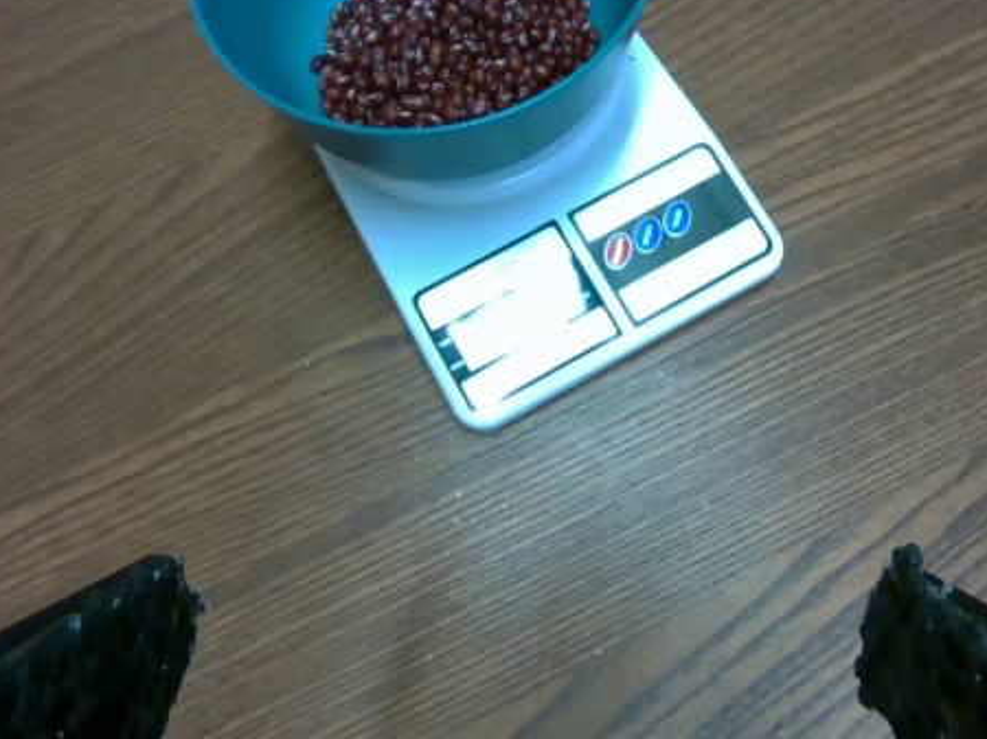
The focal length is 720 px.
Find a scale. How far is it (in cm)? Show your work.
Position in the image: (553, 257)
Endpoints: (392, 297), (708, 129)
Size in the image = sqrt((708 - 392)**2 + (297 - 129)**2) = 358 px
Real size ~ 15.1 cm
Depth = focal length * real size / size in the image = 720 * 15.1 / 358 = 30.4 cm
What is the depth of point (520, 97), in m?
0.28
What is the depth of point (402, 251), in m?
0.30
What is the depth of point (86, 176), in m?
0.35
